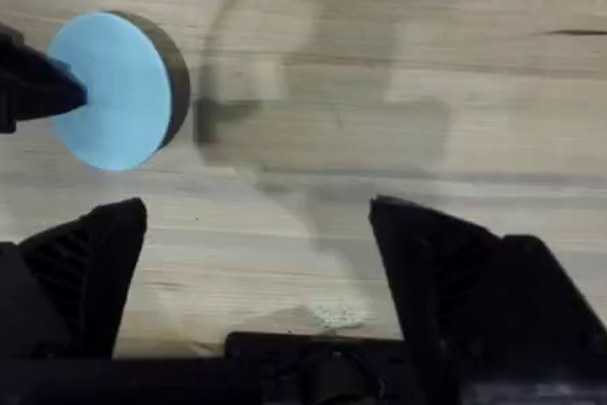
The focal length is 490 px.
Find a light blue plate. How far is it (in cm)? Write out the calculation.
Location: (112, 131)
Edges: (105, 13), (117, 170)
Size in pixels = √((117 - 105)² + (170 - 13)²) = 157 px
True size ≈ 11.4 cm
Depth = focal length · true size / size in pixels = 490 · 11.4 / 157 = 35.6 cm
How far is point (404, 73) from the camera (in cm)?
37.6
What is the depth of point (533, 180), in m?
0.40
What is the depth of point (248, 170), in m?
0.40
